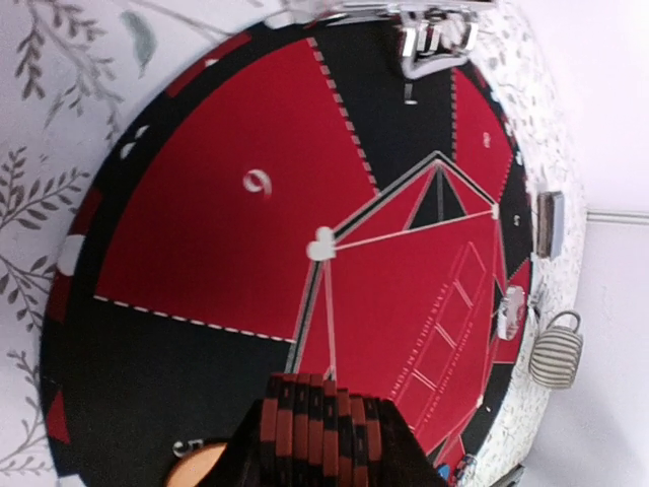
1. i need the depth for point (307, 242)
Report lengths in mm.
153
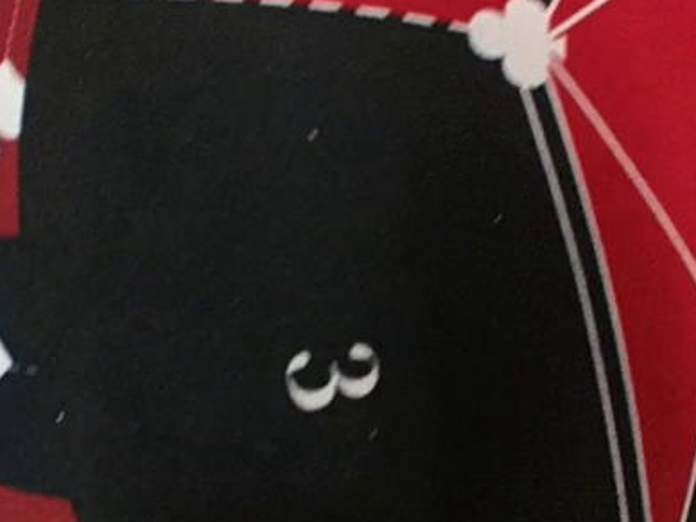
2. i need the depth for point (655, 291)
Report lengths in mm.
98
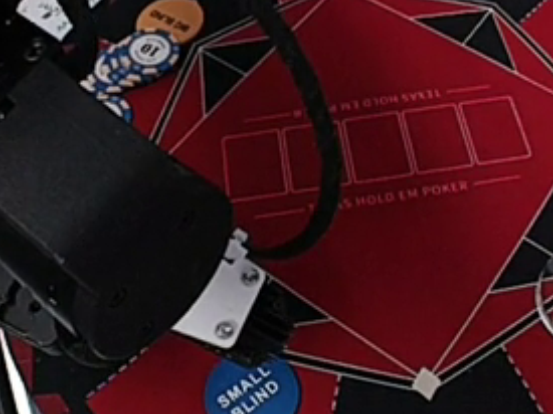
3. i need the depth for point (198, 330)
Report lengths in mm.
264
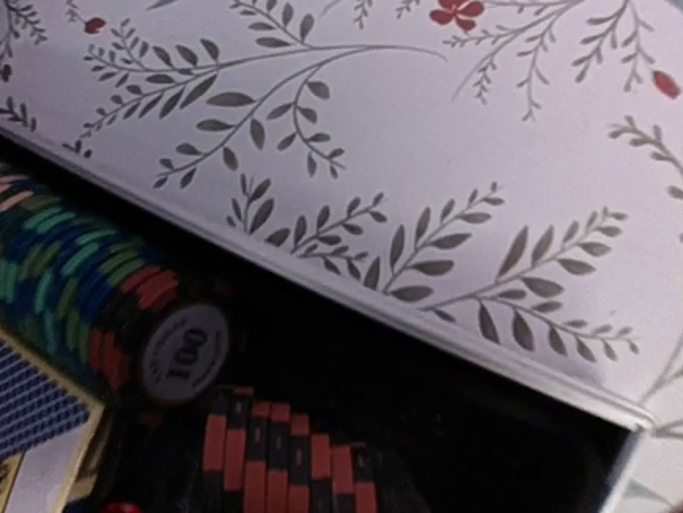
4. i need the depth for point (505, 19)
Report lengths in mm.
140
